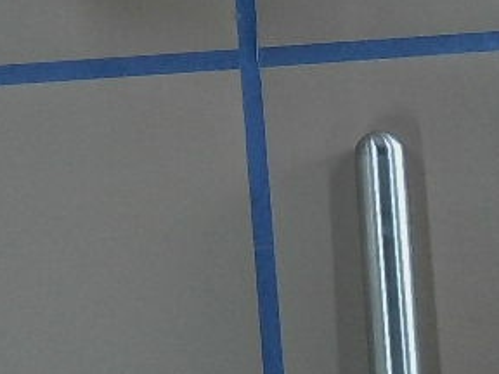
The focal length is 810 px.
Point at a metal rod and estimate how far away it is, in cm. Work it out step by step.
Position in the image: (380, 158)
Endpoints: (371, 321), (414, 318)
Size in the image = sqrt((414 - 371)^2 + (321 - 318)^2) = 43 px
True size: about 2.0 cm
Distance = focal length * true size / size in the image = 810 * 2.0 / 43 = 37.7 cm
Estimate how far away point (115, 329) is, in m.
0.385
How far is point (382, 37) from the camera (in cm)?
39.7
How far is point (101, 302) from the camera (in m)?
0.385
